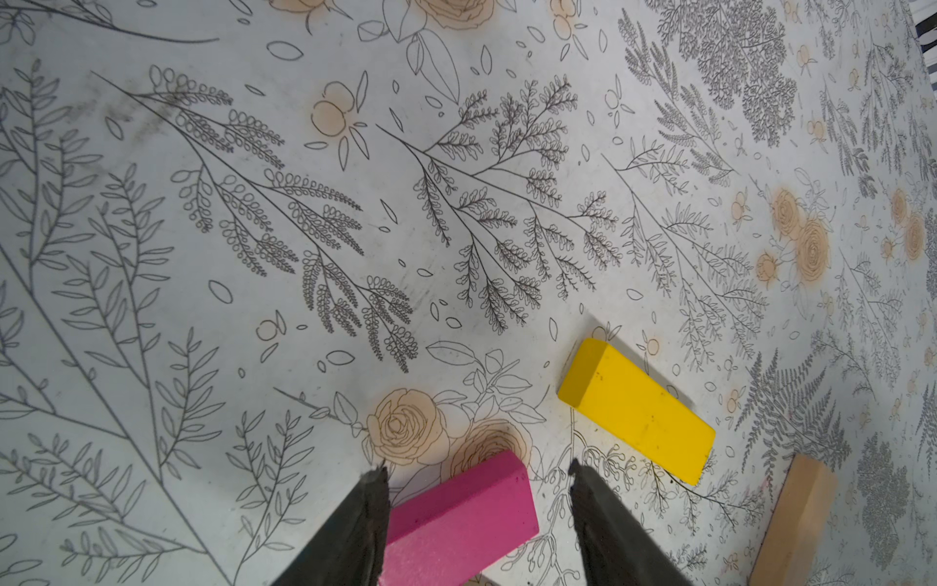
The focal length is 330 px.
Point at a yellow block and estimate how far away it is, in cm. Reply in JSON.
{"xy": [606, 387], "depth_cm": 14.0}
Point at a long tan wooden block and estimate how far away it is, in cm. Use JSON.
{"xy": [802, 511], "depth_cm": 20.9}
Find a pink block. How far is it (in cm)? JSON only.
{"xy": [457, 528], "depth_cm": 11.7}
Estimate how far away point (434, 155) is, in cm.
12.2
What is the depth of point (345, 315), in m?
0.112
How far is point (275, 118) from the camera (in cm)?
10.2
